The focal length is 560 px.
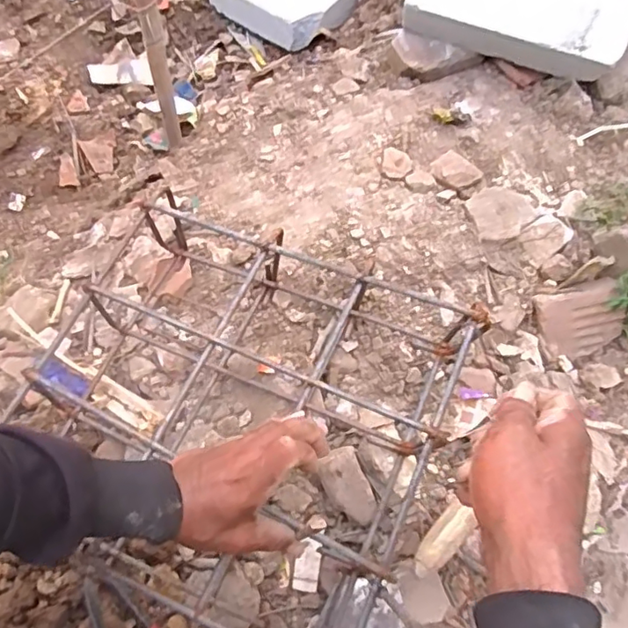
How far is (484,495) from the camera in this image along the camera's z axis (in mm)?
335

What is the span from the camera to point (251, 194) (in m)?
0.843

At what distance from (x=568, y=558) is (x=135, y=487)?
275 mm

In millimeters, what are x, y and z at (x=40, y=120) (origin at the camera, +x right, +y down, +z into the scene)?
(-552, -387, 1070)

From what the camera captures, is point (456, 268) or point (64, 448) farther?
point (456, 268)

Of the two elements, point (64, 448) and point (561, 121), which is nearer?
point (64, 448)

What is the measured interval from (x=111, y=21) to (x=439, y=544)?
4.076ft

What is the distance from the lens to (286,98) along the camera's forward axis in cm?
94.8

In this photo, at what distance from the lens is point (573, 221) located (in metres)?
0.852

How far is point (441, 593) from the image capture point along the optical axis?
632mm

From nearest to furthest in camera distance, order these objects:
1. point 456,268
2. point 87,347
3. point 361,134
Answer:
point 87,347 → point 456,268 → point 361,134

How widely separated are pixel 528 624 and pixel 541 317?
1.817ft

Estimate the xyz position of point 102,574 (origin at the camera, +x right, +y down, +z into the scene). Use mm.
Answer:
(-223, 273, 556)

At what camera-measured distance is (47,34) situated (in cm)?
122.2

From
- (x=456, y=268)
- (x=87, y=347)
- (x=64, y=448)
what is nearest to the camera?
(x=64, y=448)

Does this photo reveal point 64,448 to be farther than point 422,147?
No

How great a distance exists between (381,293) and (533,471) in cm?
42.7

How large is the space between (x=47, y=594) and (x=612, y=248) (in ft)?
2.665

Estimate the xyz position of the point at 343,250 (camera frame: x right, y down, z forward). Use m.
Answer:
(0.034, -0.084, 0.761)

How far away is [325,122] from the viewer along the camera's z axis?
35.92 inches

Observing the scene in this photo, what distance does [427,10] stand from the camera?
87.7cm

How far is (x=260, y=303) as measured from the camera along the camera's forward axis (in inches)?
27.79

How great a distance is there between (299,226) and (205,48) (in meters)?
0.717
